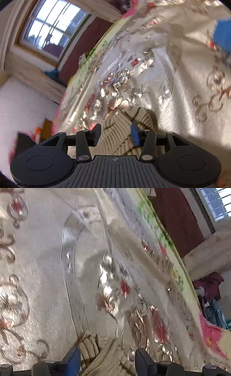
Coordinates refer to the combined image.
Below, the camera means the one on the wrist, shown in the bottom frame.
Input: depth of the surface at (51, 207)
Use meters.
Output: Estimated at 0.249 m.
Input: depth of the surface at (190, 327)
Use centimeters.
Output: 81.3 cm.
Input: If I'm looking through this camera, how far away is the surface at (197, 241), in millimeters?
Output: Depth: 2006 mm.
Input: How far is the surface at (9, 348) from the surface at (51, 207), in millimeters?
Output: I'd say 182 mm.
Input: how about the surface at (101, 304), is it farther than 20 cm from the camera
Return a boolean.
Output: true
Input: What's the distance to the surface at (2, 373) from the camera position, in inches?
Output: Roughly 3.1 in from the viewpoint.
